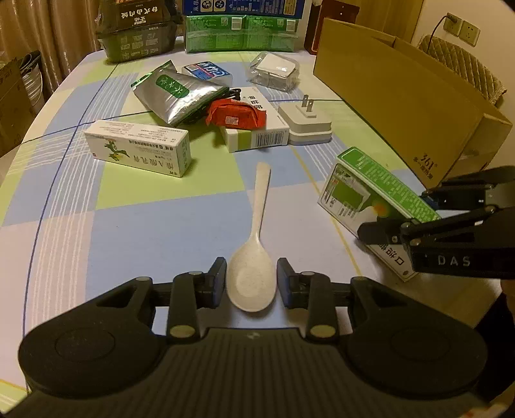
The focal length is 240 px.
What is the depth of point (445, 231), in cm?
11.0
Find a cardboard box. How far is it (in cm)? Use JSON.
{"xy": [433, 118], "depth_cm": 21.2}
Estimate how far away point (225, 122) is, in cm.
23.8
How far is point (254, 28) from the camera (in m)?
0.437
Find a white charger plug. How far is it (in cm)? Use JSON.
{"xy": [310, 125], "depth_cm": 26.2}
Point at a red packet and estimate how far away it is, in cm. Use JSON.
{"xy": [226, 112], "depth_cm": 23.2}
